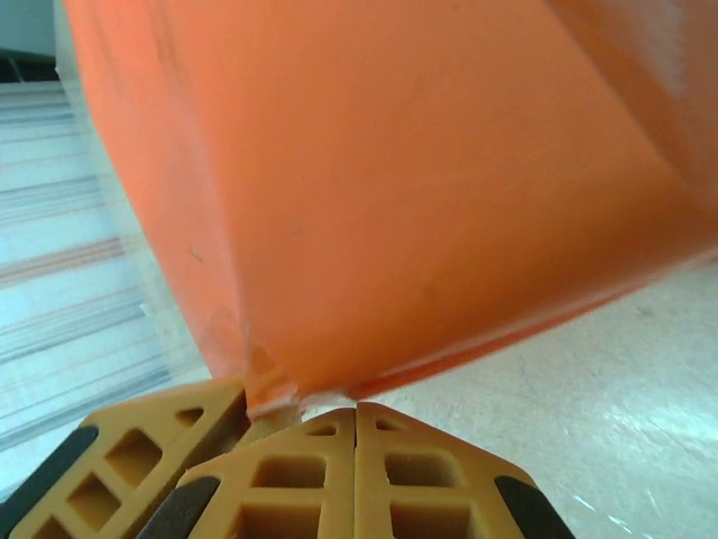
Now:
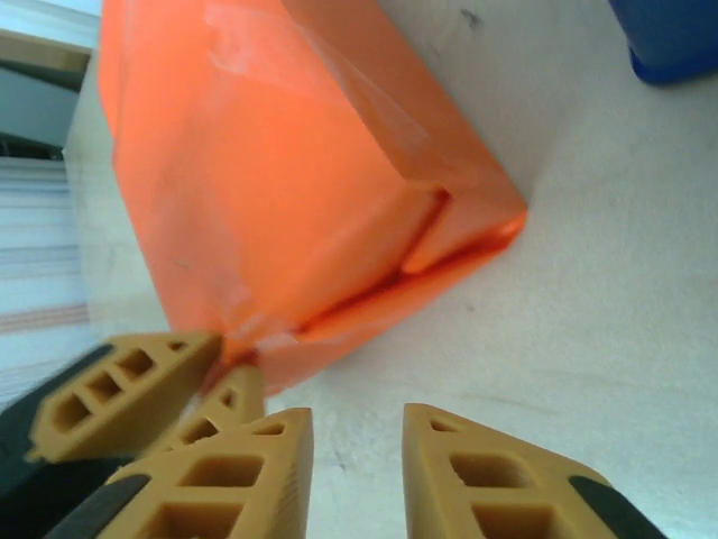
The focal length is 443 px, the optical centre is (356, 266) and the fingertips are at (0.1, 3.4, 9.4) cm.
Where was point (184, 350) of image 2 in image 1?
[199, 421]
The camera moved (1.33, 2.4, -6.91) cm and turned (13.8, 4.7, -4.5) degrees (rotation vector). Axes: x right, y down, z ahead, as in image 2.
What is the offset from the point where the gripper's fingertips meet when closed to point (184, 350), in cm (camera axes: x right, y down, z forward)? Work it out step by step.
Same point in image 1: (199, 421)
Lens distortion: small
Without the rotation = (199, 421) rotated by (-13.8, -4.7, 4.5) degrees = (115, 546)
Parallax in y = 546 - 350 = 196 px
Pixels from centre = 546 - 266 = 280 px
Depth = (focal length * move down - pixels from centre * move ahead) / parallax = (443 * 2.4 - 280 * (-6.91)) / 196 = (1063.2 - (-1934.8)) / 196 = 2998 / 196 = 15.3 cm
Right of the camera = (x - centre x) * depth / focal length = (184 - 356) * 15.3 / 443 = -5.9 cm
Down from the camera = (y - centre y) * depth / focal length = (350 - 266) * 15.3 / 443 = 2.9 cm
Offset = (right, down, depth) - fingertips = (-5.9, 2.9, 15.3) - (0.1, 3.4, 9.4) = (-6.0, -0.5, 5.9) cm
Would the fingertips close on that exact spot? no
